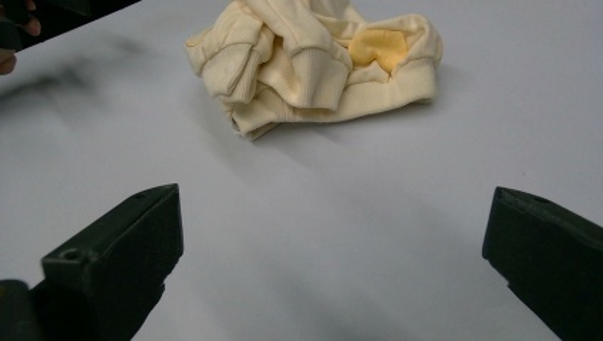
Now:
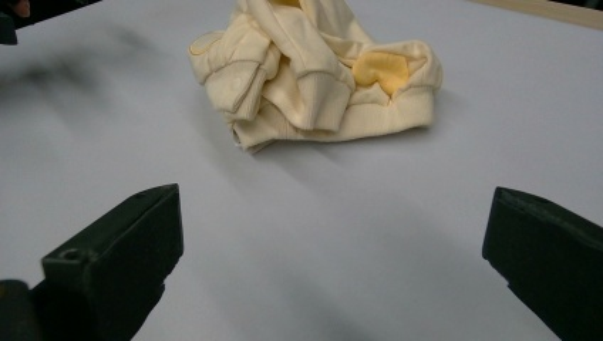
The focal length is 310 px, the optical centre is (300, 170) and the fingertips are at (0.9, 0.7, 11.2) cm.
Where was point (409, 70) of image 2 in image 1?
[407, 45]
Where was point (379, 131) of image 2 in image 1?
[379, 107]
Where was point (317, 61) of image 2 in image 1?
[310, 38]
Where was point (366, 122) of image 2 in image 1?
[366, 100]
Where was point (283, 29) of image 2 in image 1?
[274, 9]
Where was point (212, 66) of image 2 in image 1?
[207, 53]
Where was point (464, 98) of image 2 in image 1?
[467, 72]
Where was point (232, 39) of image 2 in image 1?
[225, 24]
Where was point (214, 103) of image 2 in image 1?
[209, 89]
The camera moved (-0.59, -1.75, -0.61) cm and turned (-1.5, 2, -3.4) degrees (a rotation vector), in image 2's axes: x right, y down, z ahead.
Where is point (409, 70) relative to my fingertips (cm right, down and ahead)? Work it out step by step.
Same point in image 1: (407, 45)
Lens distortion: small
Corrected for the turn = (407, 45) rotated by (1.5, -2, 3.4) degrees = (404, 43)
Disparity in y = 43 - 70 = -27 px
Pixels from centre = 43 - 170 = -127 px
Depth = (focal length * move down - pixels from centre * move ahead) / disparity = (310 * (-1.75) - (-127) * (-0.61)) / (-27) = (-542.5 - 77.47) / (-27) = -619.97 / (-27) = 23.0 cm
Right of the camera = (x - centre x) * depth / focal length = (409 - 300) * 23.0 / 310 = 8.1 cm
Down from the camera = (y - centre y) * depth / focal length = (70 - 170) * 23.0 / 310 = -7.4 cm
From the fingertips = (right, down, depth) - fingertips = (8.1, -7.4, 23.0) - (0.9, 0.7, 11.2) = (7.2, -8.1, 11.8) cm
Between the fingers? no
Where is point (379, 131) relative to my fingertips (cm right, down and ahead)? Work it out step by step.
Same point in image 1: (379, 107)
Lens distortion: small
Corrected for the turn = (379, 107) rotated by (1.5, -2, 3.4) degrees = (372, 104)
Disparity in y = 104 - 131 = -27 px
Pixels from centre = 104 - 170 = -66 px
Depth = (focal length * move down - pixels from centre * move ahead) / disparity = (310 * (-1.75) - (-66) * (-0.61)) / (-27) = (-542.5 - 40.26) / (-27) = -582.76 / (-27) = 21.6 cm
Right of the camera = (x - centre x) * depth / focal length = (379 - 300) * 21.6 / 310 = 5.5 cm
Down from the camera = (y - centre y) * depth / focal length = (131 - 170) * 21.6 / 310 = -2.7 cm
From the fingertips = (right, down, depth) - fingertips = (5.5, -2.7, 21.6) - (0.9, 0.7, 11.2) = (4.6, -3.4, 10.4) cm
Between the fingers? no
